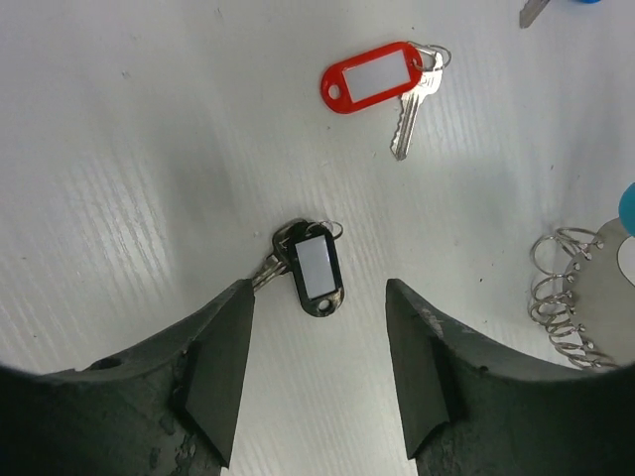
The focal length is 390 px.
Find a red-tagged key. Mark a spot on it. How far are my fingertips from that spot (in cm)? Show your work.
Where the fingertips would meet: at (317, 287), depth: about 14.9 cm
Red-tagged key: at (378, 74), depth: about 17.4 cm
Ahead = object depth - fingertip depth = 17.4 - 14.9 = 2.5 cm
Right of the fingertips: about 2.7 cm
Down from the fingertips: about -9.3 cm
Straight-line distance = sqrt(ahead^2 + right^2 + down^2) = sqrt(2.5^2 + 2.7^2 + (-9.3)^2) = 10.0 cm
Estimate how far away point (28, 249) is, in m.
0.152
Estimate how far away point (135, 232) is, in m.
0.162
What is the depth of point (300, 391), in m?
0.198
